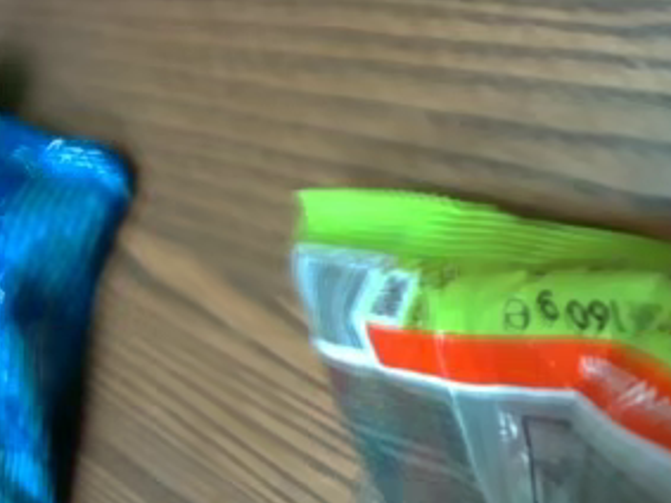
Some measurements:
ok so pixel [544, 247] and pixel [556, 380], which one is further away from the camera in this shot pixel [544, 247]
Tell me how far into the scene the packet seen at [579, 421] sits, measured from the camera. about 11.5 cm
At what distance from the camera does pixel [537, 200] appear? about 15.9 cm
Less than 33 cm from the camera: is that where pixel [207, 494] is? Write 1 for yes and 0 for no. 1
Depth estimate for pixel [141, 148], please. about 23.1 cm
